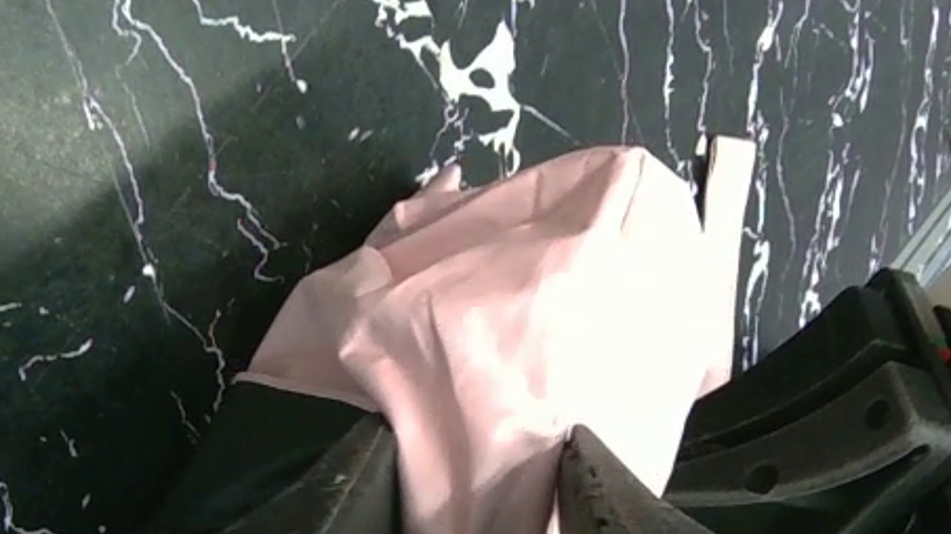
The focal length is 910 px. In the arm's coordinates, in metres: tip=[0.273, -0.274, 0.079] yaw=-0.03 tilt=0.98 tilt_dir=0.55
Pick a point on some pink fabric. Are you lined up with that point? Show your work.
Pink fabric: pixel (520, 318)
Where the gripper would land if lowered vertically: (236, 327)
Error right in the image ≈ 0.001 m
Error up in the image ≈ 0.021 m
Image right, in the arm's axes = (cos(yaw), sin(yaw)) = (cos(-0.03), sin(-0.03)) = (1.000, -0.030)
Image up, in the arm's axes = (-sin(yaw), cos(yaw)) = (0.030, 1.000)
Move = error right × image right + error up × image up = 0.001 × (1.000, -0.030) + 0.021 × (0.030, 1.000) = (0.002, 0.021) m
New position = tip + move = (0.273, -0.274) + (0.002, 0.021) = (0.275, -0.253) m
Length of the move = √(0.002² + 0.021²) = 0.021 m
Lined up (within 0.02 m)? 0.021 ≥ 0.02, so no
